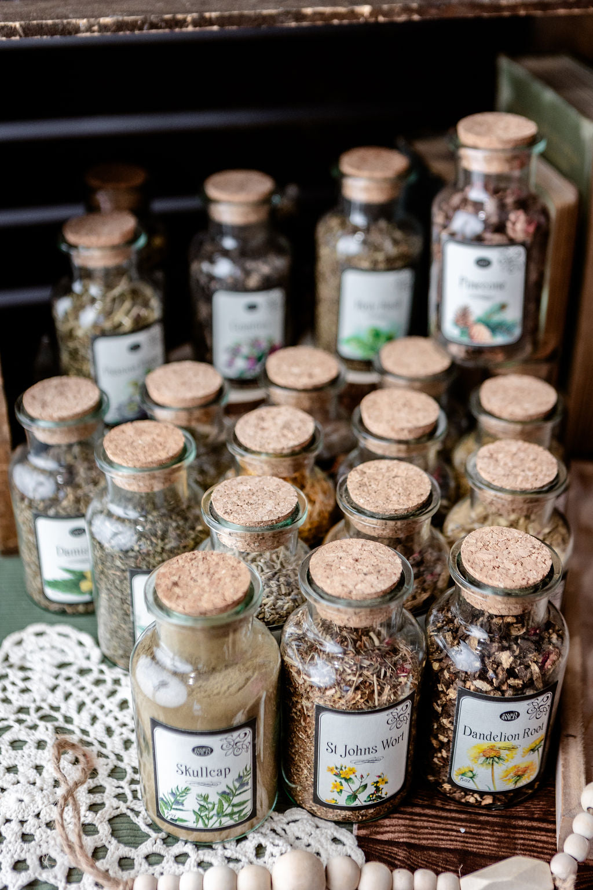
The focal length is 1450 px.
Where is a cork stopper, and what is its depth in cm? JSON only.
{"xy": [202, 583], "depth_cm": 59.6}
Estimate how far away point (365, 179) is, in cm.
77.9
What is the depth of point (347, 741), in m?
0.612
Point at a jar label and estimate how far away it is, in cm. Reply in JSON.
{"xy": [361, 755], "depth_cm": 61.6}
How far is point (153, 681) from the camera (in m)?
0.599
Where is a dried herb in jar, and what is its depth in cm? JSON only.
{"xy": [493, 668], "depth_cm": 60.9}
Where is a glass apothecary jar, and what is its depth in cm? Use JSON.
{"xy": [207, 700], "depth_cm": 59.3}
